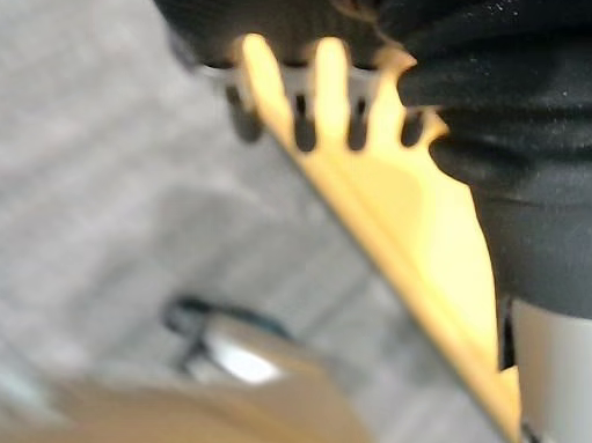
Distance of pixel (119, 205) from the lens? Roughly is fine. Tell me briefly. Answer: Estimated at 51 centimeters.
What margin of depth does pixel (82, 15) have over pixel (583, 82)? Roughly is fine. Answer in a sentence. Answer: Depth difference is 50 centimeters.
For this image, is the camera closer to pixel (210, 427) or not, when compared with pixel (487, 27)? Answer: No
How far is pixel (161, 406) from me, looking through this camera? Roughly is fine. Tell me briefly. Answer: About 14 centimeters from the camera.
